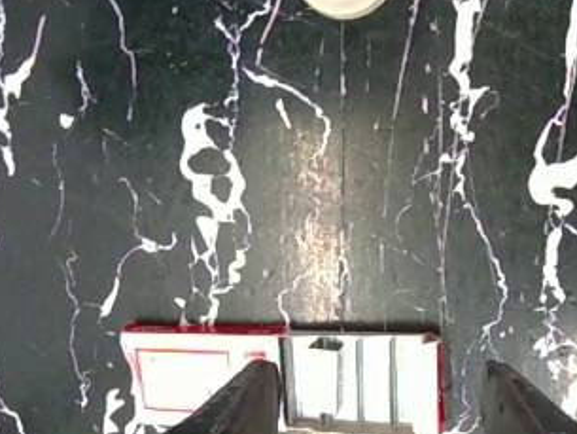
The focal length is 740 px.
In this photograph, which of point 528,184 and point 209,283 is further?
point 209,283

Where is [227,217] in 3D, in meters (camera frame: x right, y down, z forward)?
(-0.022, 0.000, 0.290)

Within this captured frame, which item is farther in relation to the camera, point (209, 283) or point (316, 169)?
point (209, 283)

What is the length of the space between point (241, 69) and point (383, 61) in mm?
53

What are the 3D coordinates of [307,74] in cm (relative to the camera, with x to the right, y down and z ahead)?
(0.7, -5.0, 27.0)

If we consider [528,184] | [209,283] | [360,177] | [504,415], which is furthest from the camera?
[209,283]

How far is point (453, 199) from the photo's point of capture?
10.14 inches

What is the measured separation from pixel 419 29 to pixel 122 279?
154mm

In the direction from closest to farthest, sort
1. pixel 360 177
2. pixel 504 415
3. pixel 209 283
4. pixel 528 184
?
1. pixel 504 415
2. pixel 528 184
3. pixel 360 177
4. pixel 209 283

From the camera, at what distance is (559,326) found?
250 mm

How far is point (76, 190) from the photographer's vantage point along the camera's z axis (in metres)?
0.313

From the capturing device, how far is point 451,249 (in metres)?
0.260

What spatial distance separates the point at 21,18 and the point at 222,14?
0.084 metres

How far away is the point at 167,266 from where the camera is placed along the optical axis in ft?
0.995

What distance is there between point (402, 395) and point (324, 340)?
0.036 metres

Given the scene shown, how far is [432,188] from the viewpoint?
26.0 cm

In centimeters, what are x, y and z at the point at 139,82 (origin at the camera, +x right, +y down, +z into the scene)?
(-5.5, -5.0, 29.5)

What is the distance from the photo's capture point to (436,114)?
0.255 meters

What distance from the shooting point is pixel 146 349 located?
0.987ft

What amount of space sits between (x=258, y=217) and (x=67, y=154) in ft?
0.274

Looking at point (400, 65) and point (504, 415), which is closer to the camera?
point (504, 415)

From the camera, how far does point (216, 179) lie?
0.289 meters

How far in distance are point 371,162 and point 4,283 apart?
0.562 feet
